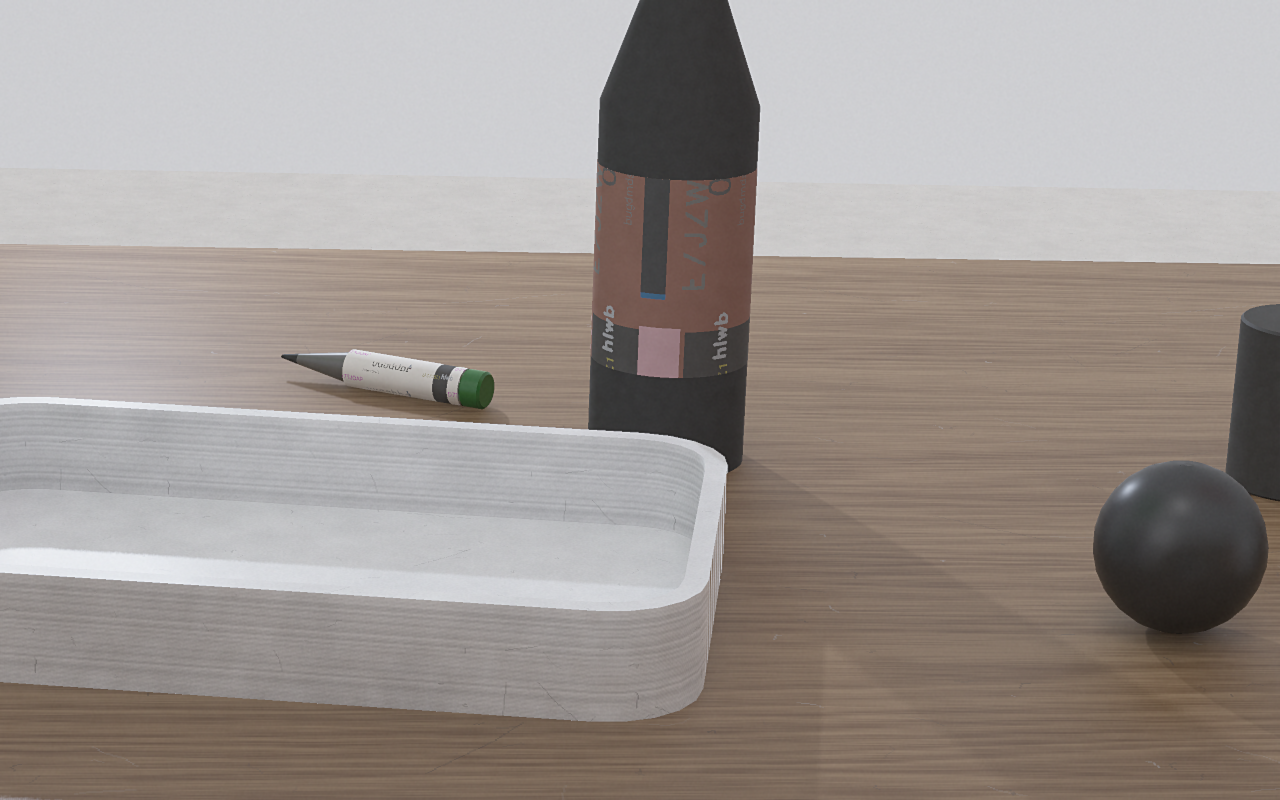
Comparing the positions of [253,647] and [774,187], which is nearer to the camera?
[253,647]

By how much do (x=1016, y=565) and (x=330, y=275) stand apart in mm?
464

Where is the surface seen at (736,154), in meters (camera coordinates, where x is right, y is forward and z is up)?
(0.035, 1.070, 0.090)

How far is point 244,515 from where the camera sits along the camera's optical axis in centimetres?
103.0

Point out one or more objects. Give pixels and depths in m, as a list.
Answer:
- marker (403, 376): 1.180 m

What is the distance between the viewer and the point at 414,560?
99.2cm

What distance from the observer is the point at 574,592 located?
3.176ft

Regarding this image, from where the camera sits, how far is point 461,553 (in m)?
1.000

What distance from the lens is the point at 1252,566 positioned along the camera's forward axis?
36.95 inches

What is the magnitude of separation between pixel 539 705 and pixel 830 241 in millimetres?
4485

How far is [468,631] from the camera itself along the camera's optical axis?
86.6cm

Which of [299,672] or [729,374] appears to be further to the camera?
[729,374]

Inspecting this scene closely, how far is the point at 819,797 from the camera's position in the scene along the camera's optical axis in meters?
0.825

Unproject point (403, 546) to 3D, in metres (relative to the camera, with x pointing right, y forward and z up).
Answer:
(-0.081, 1.005, -0.050)

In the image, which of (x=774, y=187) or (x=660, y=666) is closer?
(x=660, y=666)

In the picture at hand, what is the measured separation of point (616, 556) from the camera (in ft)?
3.293

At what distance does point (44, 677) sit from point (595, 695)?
0.548 ft

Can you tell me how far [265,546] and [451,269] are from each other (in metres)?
0.412
